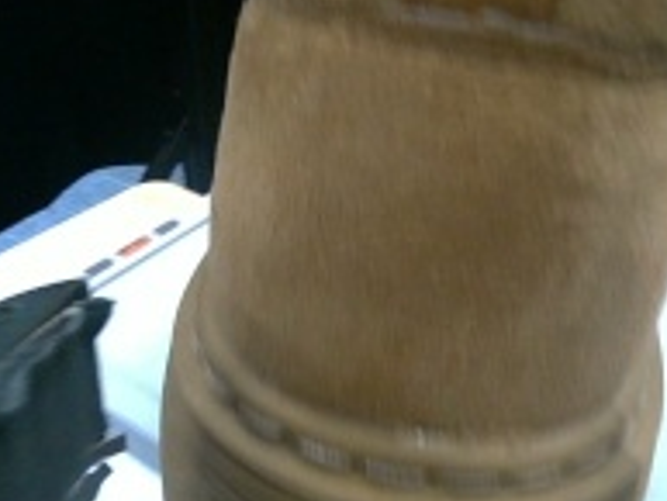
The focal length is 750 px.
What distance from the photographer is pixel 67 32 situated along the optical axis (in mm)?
1339

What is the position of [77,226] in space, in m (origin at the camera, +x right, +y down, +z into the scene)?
(-0.186, -0.018, 0.556)

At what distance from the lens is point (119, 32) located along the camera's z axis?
55.69 inches

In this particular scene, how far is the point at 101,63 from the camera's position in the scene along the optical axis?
1414 mm

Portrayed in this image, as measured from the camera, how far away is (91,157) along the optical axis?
4.845 feet

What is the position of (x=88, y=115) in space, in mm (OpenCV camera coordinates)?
(-460, -253, 1434)

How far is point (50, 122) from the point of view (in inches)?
53.91

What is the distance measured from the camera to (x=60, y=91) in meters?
1.366

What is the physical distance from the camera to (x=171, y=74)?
5.017ft

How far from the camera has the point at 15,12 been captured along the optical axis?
4.084 feet

